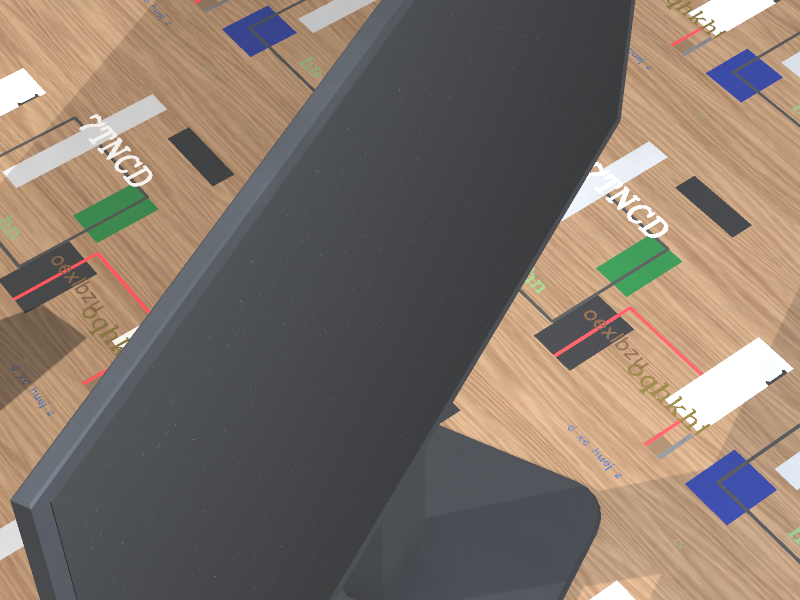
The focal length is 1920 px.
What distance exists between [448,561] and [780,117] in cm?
45.5

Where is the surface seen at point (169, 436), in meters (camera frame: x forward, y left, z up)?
(0.701, 0.084, -0.050)

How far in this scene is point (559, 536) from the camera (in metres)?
1.17

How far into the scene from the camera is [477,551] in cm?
116.6

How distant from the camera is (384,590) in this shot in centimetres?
112.3

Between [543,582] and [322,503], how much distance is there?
0.28 m

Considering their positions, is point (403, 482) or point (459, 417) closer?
point (403, 482)

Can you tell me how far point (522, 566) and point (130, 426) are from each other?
535 mm

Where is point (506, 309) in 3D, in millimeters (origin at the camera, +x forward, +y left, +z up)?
(1108, -62, -5)

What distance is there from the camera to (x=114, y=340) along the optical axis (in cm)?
128.0

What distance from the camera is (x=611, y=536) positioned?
3.884ft

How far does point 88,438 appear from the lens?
63.8cm

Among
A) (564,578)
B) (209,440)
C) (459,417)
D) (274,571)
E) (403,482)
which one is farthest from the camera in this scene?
(459,417)

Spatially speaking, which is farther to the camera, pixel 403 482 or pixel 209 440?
pixel 403 482

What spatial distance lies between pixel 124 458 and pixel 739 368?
67.4cm

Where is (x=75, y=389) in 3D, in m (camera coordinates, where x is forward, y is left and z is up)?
(1.255, 0.212, -0.059)

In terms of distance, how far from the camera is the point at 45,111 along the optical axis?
141.2cm

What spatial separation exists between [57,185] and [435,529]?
1.298 feet

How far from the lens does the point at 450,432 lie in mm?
1221

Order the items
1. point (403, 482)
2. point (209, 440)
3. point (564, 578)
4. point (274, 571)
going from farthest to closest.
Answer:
point (564, 578), point (403, 482), point (274, 571), point (209, 440)

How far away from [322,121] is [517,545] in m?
0.50

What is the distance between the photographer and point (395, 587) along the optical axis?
1.15 metres

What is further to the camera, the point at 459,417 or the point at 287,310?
the point at 459,417
